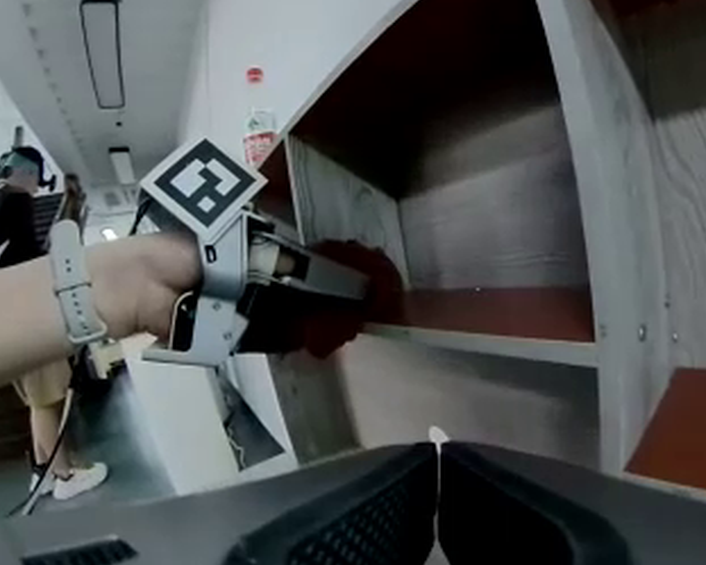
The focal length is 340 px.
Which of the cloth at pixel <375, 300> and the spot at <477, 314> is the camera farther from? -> the cloth at pixel <375, 300>
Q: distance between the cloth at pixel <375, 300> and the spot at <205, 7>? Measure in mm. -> approximately 2003mm
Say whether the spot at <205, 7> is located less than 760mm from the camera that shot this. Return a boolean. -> false
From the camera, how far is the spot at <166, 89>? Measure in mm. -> approximately 2469mm
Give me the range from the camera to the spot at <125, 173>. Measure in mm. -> approximately 3363mm
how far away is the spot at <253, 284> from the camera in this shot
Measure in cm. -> approximately 26.8cm
